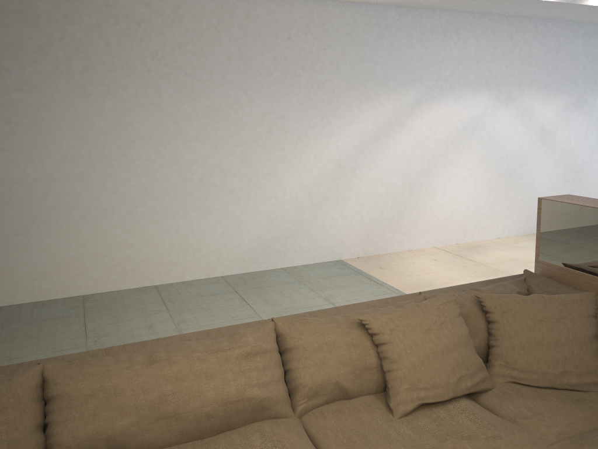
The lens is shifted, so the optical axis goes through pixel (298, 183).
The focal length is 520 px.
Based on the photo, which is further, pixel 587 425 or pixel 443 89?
pixel 443 89

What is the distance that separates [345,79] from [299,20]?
709 mm

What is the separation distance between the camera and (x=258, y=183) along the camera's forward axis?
4752mm

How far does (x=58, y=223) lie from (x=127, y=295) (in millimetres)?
797

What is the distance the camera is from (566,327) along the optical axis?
2008mm

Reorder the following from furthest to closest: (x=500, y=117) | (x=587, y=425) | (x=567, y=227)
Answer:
(x=500, y=117) → (x=567, y=227) → (x=587, y=425)

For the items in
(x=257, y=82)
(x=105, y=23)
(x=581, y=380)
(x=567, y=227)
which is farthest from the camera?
(x=257, y=82)

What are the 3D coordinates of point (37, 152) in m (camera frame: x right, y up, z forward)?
(-2.03, 0.24, 3.99)

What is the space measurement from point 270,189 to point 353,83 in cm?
131

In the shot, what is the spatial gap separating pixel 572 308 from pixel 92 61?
369 centimetres

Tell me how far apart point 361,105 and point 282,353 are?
3520mm

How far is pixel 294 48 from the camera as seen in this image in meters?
4.73

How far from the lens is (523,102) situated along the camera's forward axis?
593 cm

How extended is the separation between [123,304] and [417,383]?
112 inches

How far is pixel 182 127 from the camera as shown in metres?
4.41

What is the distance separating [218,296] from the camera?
4.17m

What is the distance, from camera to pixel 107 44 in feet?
13.5

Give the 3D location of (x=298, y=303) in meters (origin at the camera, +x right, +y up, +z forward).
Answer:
(0.00, -0.92, 4.00)

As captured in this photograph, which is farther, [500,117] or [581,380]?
[500,117]

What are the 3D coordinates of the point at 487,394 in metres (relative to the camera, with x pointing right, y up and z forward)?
(0.72, -0.80, 1.96)

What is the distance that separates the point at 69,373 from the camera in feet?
5.35

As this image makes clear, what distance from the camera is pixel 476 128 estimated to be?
224 inches

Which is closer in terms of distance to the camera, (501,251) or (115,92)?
(115,92)
